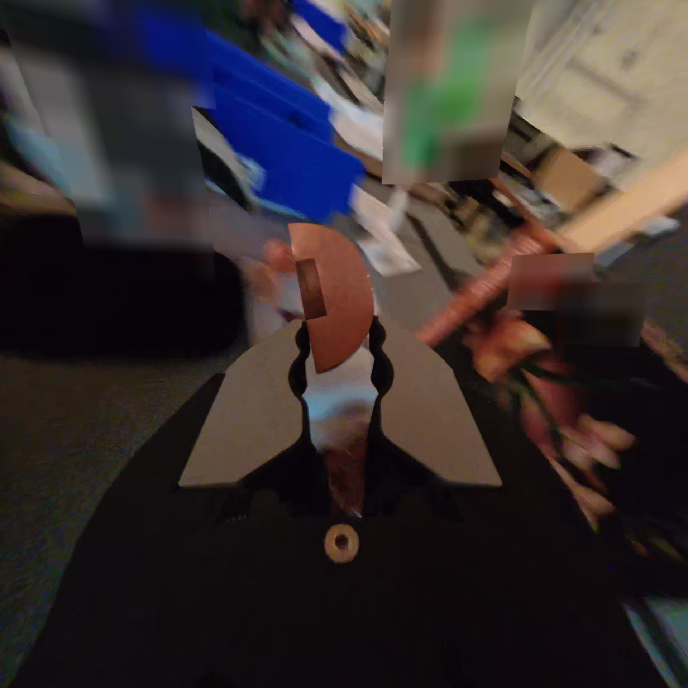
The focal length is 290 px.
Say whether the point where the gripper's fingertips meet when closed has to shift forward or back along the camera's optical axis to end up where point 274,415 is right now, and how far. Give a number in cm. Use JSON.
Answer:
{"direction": "back", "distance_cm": 6.5}

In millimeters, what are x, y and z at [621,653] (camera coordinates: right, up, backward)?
(40, -44, -41)

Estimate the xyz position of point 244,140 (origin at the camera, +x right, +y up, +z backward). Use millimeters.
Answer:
(-113, 231, -327)

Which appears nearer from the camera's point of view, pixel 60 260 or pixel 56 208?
pixel 60 260

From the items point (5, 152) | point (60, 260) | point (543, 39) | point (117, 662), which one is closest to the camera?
point (117, 662)

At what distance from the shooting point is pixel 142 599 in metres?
0.04

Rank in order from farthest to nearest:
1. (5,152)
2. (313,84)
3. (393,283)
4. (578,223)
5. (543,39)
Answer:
1. (543,39)
2. (313,84)
3. (393,283)
4. (578,223)
5. (5,152)

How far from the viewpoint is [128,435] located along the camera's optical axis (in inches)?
7.22

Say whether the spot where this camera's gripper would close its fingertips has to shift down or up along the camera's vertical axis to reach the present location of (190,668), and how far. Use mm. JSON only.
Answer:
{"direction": "down", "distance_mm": 52}

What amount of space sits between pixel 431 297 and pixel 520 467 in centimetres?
45.0

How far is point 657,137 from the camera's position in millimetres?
3387

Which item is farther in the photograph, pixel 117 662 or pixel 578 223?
pixel 578 223

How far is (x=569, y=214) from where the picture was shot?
5.372 ft

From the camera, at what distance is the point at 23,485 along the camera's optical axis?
15.0 cm

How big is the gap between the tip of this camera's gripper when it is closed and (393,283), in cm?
33.1

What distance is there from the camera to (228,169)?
0.17m

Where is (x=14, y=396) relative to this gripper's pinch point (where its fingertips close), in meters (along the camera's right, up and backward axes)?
(-0.191, -0.041, -0.025)

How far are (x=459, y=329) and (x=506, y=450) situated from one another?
25.0cm

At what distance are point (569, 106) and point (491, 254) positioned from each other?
290.2 centimetres

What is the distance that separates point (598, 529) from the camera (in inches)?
7.70

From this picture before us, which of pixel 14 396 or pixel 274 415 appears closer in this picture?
pixel 274 415

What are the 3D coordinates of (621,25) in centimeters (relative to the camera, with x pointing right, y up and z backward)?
(337.6, 387.7, -351.1)

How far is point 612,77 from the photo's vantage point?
142.68 inches

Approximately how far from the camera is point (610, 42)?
3.59 meters

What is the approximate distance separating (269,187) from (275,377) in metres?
0.37

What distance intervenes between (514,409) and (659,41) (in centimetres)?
580.3
